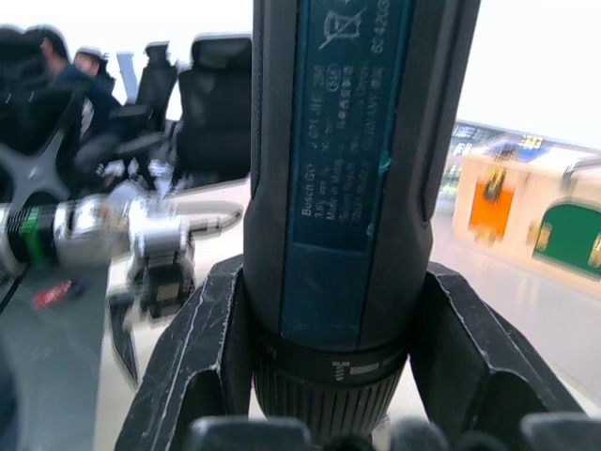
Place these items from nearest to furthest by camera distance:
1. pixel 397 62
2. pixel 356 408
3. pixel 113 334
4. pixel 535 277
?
pixel 397 62
pixel 356 408
pixel 113 334
pixel 535 277

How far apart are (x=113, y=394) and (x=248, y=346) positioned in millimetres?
320

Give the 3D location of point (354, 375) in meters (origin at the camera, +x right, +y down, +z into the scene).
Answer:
(0.010, 0.029, 0.072)

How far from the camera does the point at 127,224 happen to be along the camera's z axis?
36.1 centimetres

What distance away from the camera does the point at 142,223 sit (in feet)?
1.104

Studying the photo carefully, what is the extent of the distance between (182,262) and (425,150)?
1.015 feet

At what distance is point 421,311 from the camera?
3.03 inches

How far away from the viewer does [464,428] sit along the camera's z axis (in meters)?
0.061

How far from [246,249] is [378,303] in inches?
1.03

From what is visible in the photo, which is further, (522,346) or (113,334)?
(113,334)

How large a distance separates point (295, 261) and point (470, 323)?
31 mm

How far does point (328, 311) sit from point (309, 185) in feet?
0.075

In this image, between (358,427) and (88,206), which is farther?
(88,206)

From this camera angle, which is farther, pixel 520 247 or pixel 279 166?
pixel 520 247

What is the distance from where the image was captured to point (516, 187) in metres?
0.459

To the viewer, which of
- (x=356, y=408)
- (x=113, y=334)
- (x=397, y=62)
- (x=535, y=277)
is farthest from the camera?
(x=535, y=277)

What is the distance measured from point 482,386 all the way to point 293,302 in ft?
0.109

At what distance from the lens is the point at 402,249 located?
63mm

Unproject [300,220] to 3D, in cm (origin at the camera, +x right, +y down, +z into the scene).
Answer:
(-0.1, -0.1, 6.1)

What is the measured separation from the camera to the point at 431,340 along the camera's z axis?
2.83 inches

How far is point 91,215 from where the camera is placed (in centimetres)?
36.2

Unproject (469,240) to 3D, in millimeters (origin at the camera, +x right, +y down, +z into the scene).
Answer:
(234, 18, 527)

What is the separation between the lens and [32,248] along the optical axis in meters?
0.344
